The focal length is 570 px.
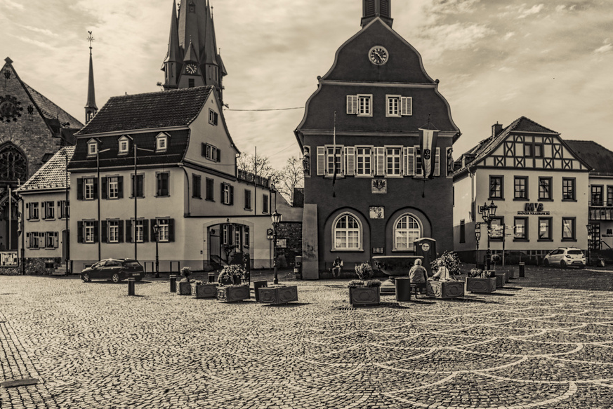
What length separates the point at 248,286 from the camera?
2008 cm

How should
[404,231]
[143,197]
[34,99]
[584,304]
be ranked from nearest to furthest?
1. [584,304]
2. [404,231]
3. [143,197]
4. [34,99]

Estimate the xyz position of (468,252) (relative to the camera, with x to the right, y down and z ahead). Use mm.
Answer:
(13846, 4072, 47507)

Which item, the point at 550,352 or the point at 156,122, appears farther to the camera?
the point at 156,122

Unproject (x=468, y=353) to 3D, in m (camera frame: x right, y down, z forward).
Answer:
(2.75, 2.53, 9.40)

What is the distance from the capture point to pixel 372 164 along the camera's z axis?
32.5 metres

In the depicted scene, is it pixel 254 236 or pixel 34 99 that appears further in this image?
pixel 34 99

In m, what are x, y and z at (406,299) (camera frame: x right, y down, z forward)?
(3.21, 3.02, 17.82)

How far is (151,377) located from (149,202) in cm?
3345

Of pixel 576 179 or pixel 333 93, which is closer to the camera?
pixel 333 93

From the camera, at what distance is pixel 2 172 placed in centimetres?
5813

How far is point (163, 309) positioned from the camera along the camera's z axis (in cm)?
1830

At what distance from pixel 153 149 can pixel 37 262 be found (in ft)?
41.1

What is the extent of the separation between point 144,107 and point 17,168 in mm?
20328

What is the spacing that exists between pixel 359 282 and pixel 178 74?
165ft

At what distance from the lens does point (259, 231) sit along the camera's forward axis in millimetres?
42792

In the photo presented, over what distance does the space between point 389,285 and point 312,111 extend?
51.3 feet

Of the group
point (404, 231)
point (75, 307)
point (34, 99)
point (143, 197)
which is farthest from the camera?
point (34, 99)

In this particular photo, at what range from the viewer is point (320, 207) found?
105 ft

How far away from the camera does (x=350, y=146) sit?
106ft

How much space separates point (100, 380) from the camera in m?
8.68

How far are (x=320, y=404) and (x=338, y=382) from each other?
3.49 feet

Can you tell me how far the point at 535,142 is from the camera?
4474 centimetres
